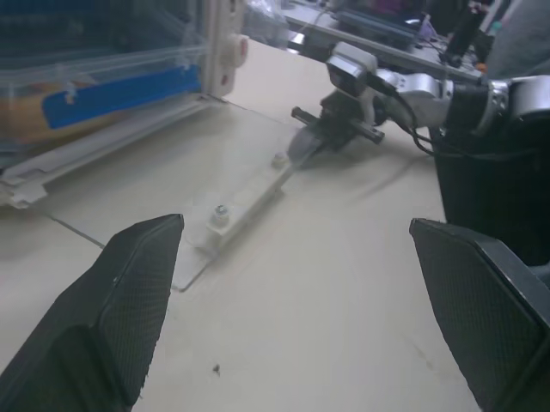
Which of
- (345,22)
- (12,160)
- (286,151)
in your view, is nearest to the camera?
(12,160)

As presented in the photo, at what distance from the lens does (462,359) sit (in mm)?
75

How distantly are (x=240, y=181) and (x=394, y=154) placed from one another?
8.39 inches

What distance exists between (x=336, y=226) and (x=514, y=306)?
0.759 ft

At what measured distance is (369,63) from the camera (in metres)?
0.35

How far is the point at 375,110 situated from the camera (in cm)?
40.0

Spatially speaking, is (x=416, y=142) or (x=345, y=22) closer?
(x=416, y=142)

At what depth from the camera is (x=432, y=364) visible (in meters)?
0.21

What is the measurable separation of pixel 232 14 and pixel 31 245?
0.942ft

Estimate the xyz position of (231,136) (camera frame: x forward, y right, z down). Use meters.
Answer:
(0.370, -0.047, -0.077)

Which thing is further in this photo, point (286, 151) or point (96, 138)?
point (286, 151)

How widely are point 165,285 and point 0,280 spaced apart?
0.17 metres

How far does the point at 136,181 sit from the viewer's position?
0.922ft

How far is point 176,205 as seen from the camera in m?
0.27

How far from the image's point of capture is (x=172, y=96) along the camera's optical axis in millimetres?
330

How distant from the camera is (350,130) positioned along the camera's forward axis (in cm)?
39.7

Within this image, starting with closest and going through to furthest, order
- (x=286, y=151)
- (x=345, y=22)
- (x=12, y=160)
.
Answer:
(x=12, y=160) < (x=286, y=151) < (x=345, y=22)

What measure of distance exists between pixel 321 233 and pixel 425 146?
0.25 meters

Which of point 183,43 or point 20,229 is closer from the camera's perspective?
point 20,229

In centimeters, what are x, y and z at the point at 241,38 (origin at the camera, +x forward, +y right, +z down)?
(37.4, -3.8, -18.8)

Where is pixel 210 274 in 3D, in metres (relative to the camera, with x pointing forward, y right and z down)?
(0.227, -0.043, 0.045)

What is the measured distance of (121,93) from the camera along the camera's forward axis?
0.892 feet

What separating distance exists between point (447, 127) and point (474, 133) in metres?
0.03
